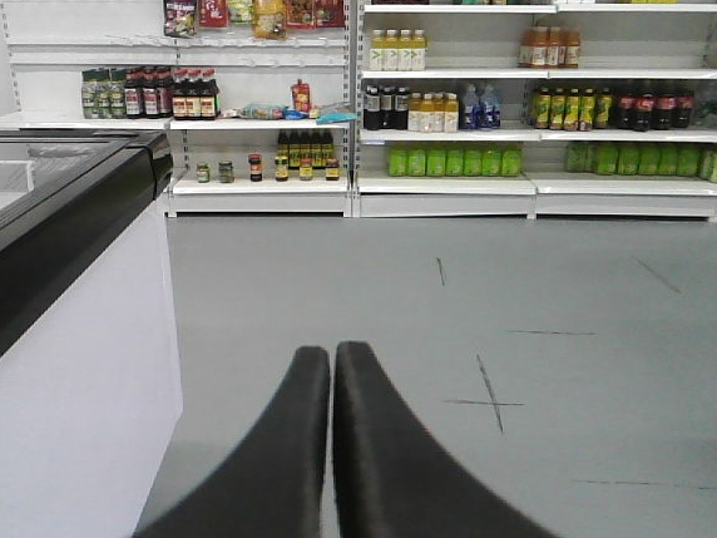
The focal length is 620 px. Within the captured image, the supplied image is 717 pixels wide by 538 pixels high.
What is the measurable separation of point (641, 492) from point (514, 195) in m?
1.871

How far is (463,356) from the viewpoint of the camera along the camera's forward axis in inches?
75.56

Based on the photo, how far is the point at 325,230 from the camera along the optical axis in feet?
9.572

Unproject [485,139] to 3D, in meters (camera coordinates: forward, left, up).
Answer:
(3.031, -0.622, 0.633)

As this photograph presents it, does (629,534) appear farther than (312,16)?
No

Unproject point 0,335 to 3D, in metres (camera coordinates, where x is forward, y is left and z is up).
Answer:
(0.486, 0.283, -0.052)

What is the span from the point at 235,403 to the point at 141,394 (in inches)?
32.51

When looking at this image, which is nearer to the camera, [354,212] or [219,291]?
[219,291]

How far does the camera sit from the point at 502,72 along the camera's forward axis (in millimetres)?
2981

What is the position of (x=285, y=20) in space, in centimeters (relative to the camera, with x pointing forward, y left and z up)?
(305.8, 37.0, 125.6)

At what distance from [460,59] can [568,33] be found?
1.720 ft

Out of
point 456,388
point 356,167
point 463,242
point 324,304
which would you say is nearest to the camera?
point 456,388

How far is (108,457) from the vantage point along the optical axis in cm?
75.7

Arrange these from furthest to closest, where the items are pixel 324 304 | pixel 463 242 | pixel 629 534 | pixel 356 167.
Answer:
pixel 356 167 > pixel 463 242 > pixel 324 304 > pixel 629 534

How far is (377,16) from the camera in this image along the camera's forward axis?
10.098ft

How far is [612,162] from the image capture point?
3.258m

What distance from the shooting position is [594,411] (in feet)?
5.546

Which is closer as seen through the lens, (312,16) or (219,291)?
(219,291)

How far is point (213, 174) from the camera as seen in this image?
10.647 ft

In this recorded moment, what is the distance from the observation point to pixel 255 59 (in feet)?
10.377

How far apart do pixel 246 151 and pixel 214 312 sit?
142.1cm

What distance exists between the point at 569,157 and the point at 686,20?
33.64 inches

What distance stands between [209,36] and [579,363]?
2.369m
